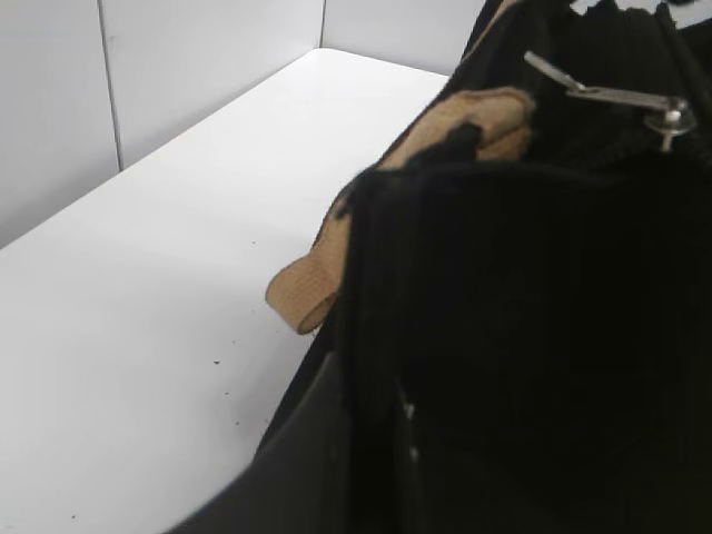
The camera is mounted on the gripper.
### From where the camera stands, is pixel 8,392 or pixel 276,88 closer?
pixel 8,392

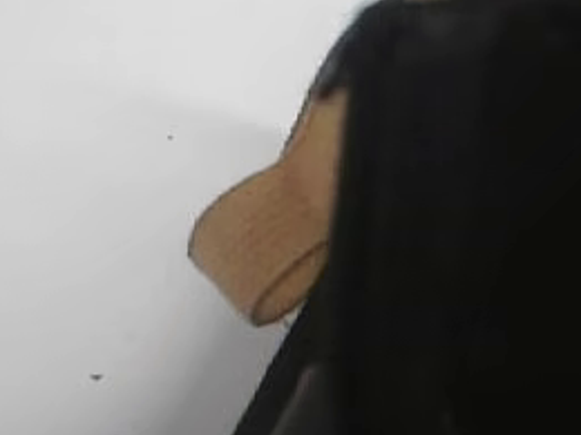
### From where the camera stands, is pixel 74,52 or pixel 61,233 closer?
pixel 61,233

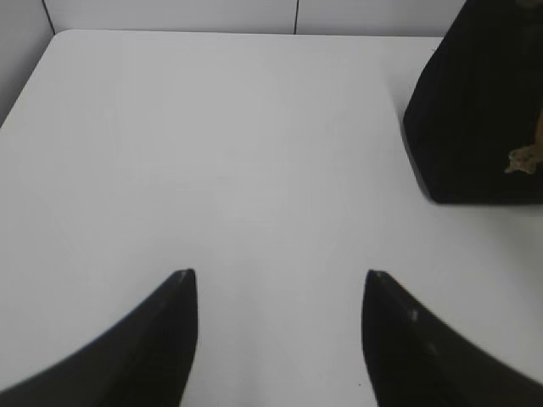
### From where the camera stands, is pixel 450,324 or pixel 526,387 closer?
pixel 526,387

